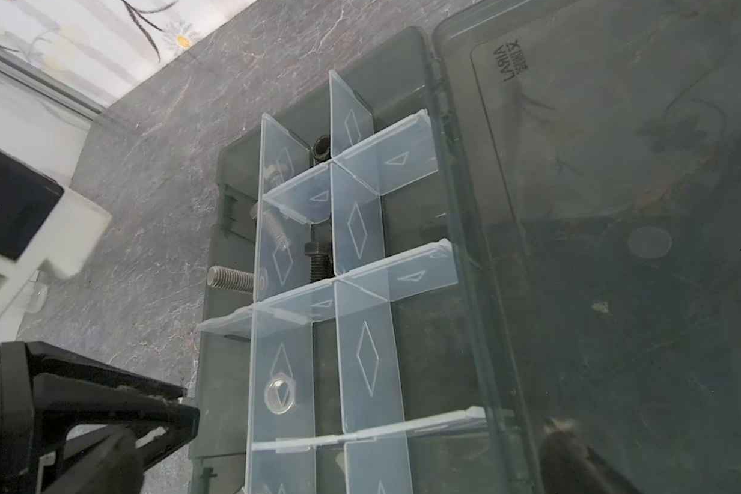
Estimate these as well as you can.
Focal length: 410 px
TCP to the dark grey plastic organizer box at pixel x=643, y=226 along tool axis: 108 mm
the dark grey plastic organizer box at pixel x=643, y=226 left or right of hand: Right
